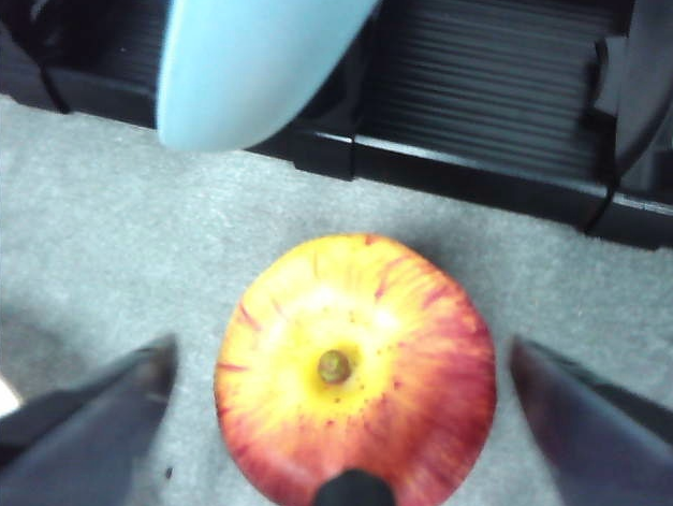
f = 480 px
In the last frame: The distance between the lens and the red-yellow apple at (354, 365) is 10.6 centimeters.
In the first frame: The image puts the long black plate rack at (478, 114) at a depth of 18.7 centimeters.
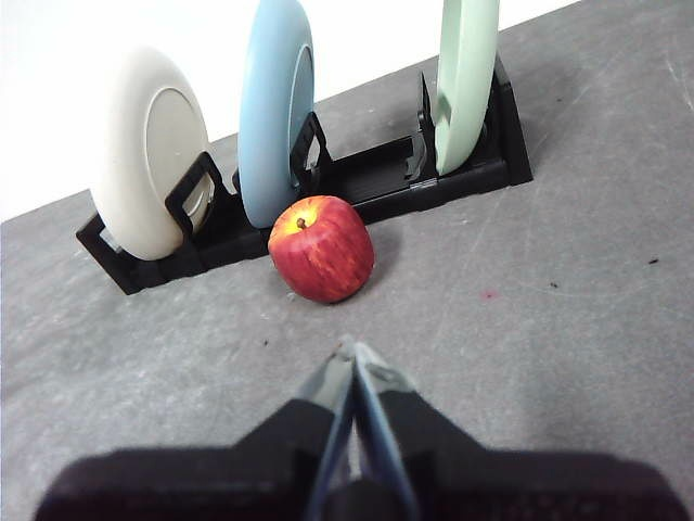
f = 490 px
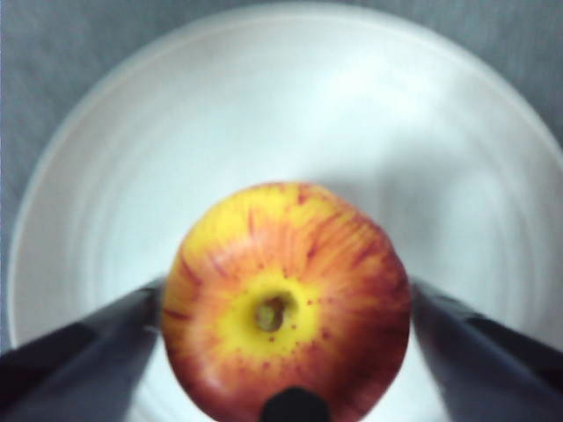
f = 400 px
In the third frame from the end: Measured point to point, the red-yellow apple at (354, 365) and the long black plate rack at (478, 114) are 12.4 centimeters apart.
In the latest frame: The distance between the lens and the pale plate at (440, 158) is 16.0 centimeters.
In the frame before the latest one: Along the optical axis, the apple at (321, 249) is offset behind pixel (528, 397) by 7.8 centimeters.
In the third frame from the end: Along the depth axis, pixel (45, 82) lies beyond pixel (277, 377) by 8.7 centimeters.
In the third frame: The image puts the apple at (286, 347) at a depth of 9.6 centimeters.
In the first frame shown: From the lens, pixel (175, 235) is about 18.8 centimeters away.
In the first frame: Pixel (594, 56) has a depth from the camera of 19.0 centimeters.
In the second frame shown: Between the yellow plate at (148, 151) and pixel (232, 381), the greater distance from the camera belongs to the yellow plate at (148, 151).
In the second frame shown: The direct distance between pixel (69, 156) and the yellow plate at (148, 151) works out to 55.4 centimeters.
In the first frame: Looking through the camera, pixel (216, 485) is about 15.9 centimeters away.
